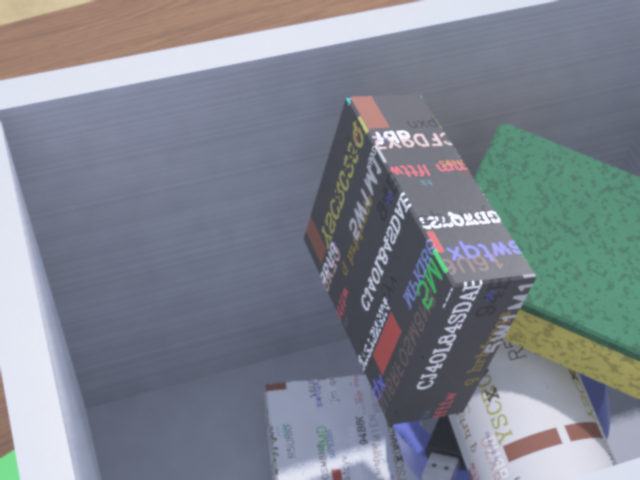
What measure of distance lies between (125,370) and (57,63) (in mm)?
255

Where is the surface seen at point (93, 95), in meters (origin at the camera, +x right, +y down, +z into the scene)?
(-0.077, -0.049, 0.343)

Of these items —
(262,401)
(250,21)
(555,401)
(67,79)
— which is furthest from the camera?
(250,21)

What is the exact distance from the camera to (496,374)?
0.376 metres

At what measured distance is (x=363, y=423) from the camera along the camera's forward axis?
48.0 centimetres

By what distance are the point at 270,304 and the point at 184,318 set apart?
0.043 m

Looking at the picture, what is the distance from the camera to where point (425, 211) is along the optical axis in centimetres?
31.1

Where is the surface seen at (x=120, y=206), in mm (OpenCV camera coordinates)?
(-78, -13, 393)

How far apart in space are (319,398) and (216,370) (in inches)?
2.54

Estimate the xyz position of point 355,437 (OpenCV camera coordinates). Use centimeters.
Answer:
(1.7, 9.3, 47.5)

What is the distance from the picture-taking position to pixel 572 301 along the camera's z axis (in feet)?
1.155

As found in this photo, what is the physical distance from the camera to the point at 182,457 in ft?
1.628

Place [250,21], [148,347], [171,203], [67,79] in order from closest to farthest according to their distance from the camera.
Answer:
[67,79] → [171,203] → [148,347] → [250,21]

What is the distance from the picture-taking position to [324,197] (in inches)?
14.57

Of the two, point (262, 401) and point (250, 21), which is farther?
point (250, 21)

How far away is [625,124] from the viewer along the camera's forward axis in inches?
18.29

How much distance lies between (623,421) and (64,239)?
11.80 inches

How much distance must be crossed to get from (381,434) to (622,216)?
0.166 m

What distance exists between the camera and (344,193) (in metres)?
0.354

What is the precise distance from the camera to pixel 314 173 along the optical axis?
41.7 cm

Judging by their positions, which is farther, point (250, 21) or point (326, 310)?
point (250, 21)

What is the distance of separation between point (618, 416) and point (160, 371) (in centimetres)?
23.6

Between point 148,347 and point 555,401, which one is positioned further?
point 148,347
